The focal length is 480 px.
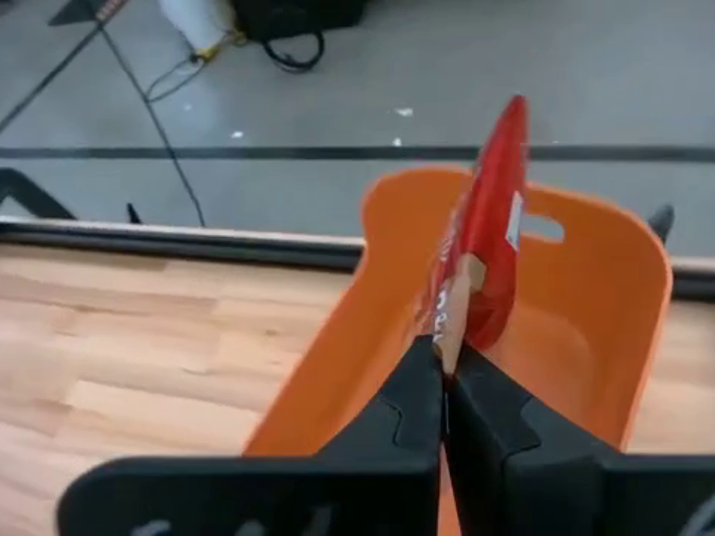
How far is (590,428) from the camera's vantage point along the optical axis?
29.3cm

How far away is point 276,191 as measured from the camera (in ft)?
6.11

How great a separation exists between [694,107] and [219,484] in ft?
7.11

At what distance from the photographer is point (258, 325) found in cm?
43.1

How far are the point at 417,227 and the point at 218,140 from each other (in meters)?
1.98

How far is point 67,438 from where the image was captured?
1.351 ft

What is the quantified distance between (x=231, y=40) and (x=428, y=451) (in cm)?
276.7

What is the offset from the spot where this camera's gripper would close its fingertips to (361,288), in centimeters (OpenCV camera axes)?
(-1.6, -0.6, 22.5)

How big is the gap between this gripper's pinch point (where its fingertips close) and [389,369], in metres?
0.25

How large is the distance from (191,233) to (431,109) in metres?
1.66

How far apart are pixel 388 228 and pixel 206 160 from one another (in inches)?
74.92

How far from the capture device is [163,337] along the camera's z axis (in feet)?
1.48

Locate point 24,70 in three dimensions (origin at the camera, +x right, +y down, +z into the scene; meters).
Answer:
(-1.876, -1.118, 2.880)

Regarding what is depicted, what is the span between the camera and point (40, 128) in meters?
2.45

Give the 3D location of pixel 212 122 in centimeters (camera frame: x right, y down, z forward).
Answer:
(-64.5, -65.0, 222.1)

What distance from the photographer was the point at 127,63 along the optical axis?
2699mm

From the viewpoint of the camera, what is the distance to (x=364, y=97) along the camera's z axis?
6.906ft

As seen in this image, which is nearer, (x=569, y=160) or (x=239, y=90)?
(x=569, y=160)

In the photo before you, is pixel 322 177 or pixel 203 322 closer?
pixel 203 322

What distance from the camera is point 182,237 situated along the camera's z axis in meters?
0.50

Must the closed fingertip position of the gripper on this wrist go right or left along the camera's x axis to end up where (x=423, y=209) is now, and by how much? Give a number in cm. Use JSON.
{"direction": "right", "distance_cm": 2.6}

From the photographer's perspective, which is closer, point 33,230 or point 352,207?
point 33,230

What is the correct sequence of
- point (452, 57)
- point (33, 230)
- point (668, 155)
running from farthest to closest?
point (452, 57)
point (668, 155)
point (33, 230)

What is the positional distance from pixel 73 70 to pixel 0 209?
2593 mm

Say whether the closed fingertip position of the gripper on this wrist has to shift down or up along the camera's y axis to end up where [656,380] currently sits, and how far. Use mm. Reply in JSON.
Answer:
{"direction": "down", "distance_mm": 58}

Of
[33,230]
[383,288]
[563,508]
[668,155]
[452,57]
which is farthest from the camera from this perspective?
[452,57]

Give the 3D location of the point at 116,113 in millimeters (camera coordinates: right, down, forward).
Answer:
(-1132, -729, 2375)
